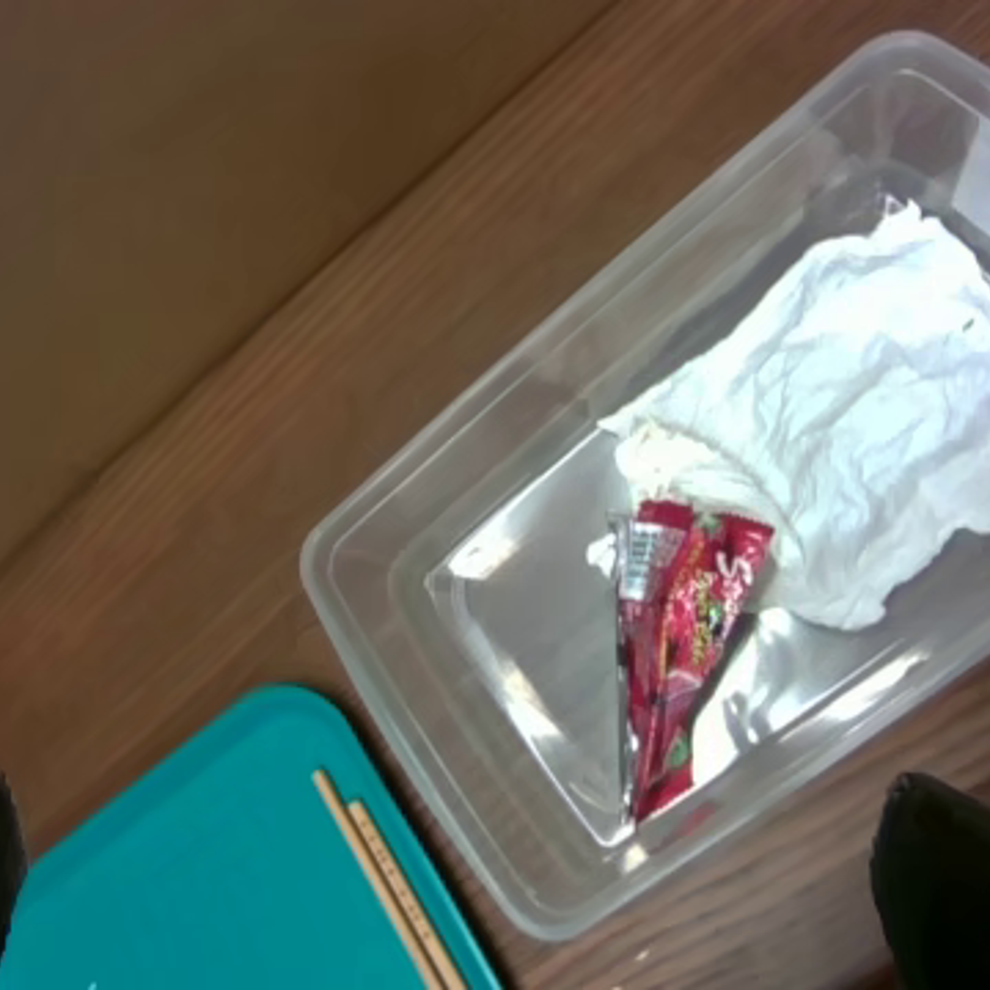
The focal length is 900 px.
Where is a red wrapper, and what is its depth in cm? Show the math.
Pixel: (691, 551)
Opposite edges: (625, 753), (704, 513)
Apparent span = √((704 − 625)² + (753 − 513)²) = 253 px
Actual span ≈ 10.6 cm
Depth = focal length × actual span / apparent span = 900 × 10.6 / 253 = 37.7 cm
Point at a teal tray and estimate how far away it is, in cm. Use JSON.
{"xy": [204, 892], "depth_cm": 48.2}
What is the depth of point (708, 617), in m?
0.357
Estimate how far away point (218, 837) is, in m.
0.485
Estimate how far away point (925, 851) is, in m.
0.085
